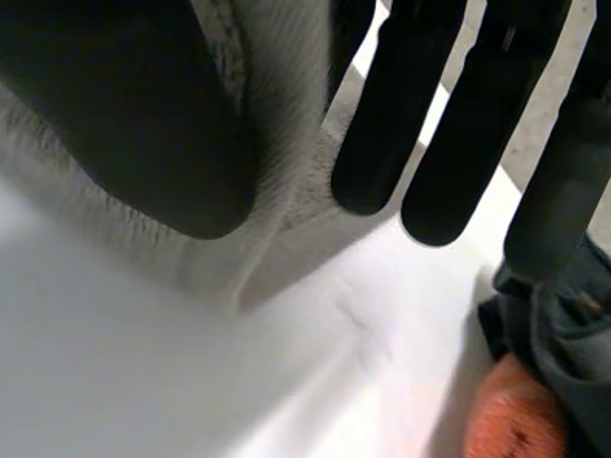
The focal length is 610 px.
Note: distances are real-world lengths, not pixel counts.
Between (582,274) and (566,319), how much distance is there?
0.045 meters

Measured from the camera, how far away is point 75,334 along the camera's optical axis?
0.162 m

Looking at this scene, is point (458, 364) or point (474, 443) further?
point (458, 364)

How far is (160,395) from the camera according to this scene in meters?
0.171

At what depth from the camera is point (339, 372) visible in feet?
0.754

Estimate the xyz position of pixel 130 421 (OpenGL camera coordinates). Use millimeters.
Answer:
(-46, -51, -160)

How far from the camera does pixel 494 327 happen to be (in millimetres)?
331

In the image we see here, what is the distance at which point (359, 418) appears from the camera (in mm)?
224

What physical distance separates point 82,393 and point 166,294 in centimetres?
4.2

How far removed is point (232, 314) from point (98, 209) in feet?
0.183

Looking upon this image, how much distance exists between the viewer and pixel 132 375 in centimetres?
16.8

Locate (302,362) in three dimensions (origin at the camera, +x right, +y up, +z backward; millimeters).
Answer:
(-1, -48, -219)

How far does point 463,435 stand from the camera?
264 mm

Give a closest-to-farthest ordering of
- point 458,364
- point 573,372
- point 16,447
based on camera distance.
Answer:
1. point 16,447
2. point 573,372
3. point 458,364

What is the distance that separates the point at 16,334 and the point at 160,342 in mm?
40

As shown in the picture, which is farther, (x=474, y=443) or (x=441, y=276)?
(x=441, y=276)

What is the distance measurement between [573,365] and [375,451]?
77 millimetres

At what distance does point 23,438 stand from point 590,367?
16.4 centimetres

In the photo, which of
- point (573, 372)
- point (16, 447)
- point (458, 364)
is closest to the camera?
point (16, 447)

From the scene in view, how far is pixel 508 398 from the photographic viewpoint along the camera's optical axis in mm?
206

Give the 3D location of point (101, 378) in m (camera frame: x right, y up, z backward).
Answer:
(-0.053, -0.039, -0.161)

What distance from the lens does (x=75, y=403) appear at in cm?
15.3
